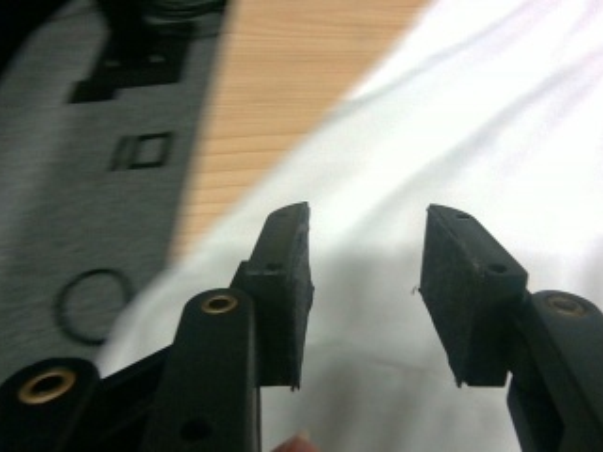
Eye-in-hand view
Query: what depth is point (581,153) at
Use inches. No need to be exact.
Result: Its depth is about 7 inches.
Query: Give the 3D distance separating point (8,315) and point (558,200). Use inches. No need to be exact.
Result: About 43 inches.
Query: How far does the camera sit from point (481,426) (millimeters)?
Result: It's 122 millimeters away.
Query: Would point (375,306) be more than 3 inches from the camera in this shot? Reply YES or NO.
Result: YES.
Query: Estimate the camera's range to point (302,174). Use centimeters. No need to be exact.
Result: The camera is 18 centimeters from point (302,174).
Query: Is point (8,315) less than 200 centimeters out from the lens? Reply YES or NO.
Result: YES.
